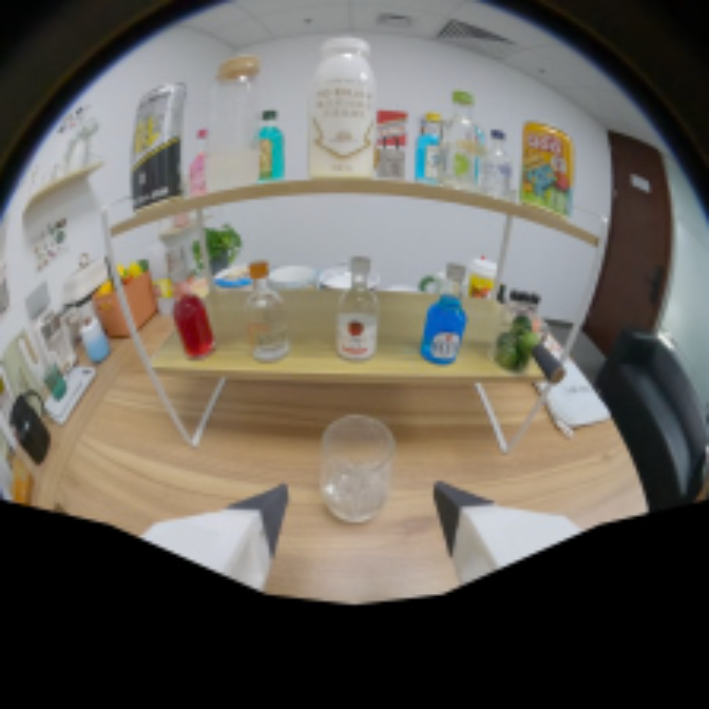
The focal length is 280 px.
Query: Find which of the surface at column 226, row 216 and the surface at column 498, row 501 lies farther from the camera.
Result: the surface at column 226, row 216
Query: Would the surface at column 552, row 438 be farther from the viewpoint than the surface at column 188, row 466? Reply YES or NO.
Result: YES
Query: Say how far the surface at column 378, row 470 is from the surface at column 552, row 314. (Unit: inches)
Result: 112.4 in
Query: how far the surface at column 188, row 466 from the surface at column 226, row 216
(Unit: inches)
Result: 78.7 in
